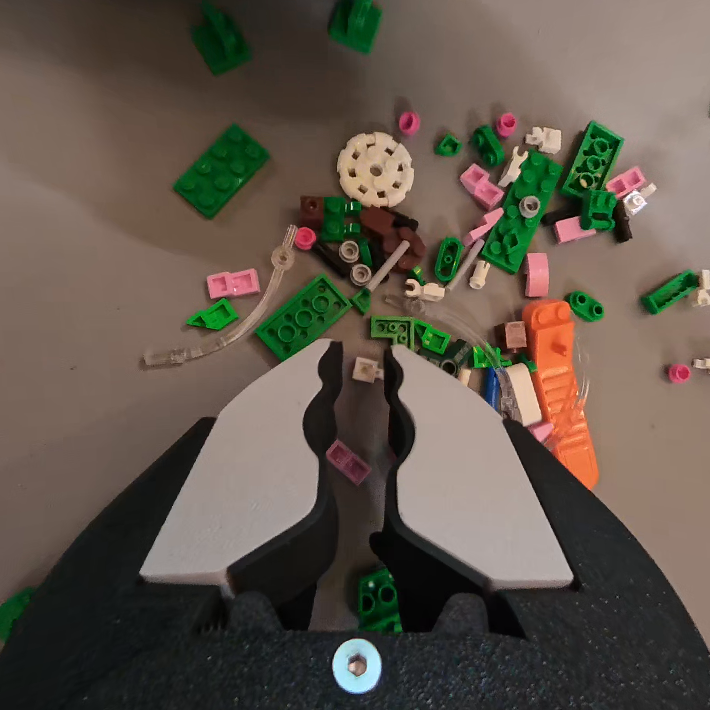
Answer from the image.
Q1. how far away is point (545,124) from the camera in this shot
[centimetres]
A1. ~17.3 centimetres

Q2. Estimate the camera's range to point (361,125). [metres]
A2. ~0.163 metres

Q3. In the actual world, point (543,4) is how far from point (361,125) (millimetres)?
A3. ~95 millimetres

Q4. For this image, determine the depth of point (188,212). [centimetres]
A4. ~15.1 centimetres

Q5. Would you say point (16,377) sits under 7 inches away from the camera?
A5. yes

